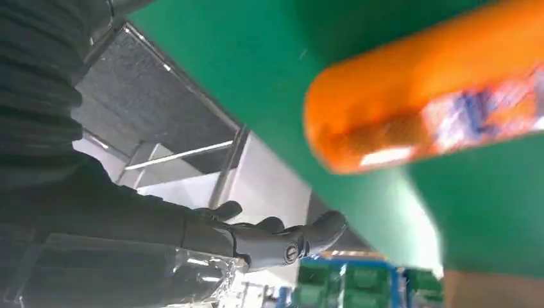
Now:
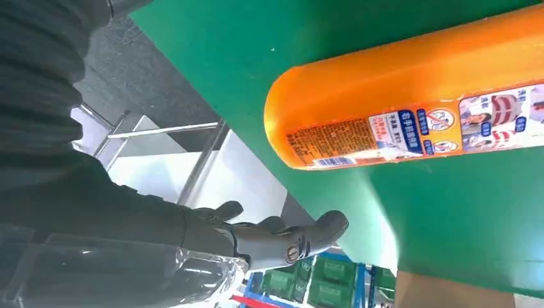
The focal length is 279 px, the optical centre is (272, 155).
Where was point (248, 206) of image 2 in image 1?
hidden
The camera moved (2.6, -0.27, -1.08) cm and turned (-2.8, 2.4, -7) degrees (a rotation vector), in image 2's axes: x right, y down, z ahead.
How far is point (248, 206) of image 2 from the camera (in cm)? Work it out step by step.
Match in image 1: hidden, so can't triangulate
Depth by eye ~ 133.0 cm
